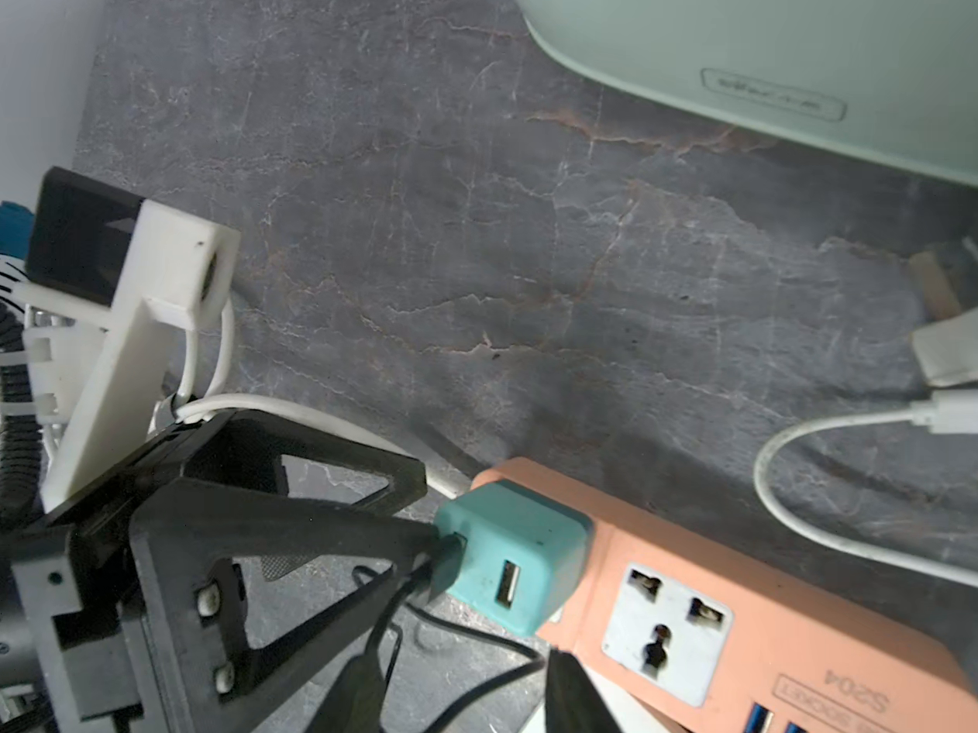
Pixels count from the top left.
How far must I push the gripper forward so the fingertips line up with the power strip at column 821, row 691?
3.5 centimetres

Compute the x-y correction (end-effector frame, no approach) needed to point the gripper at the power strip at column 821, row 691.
10.2 centimetres right, 5.3 centimetres down

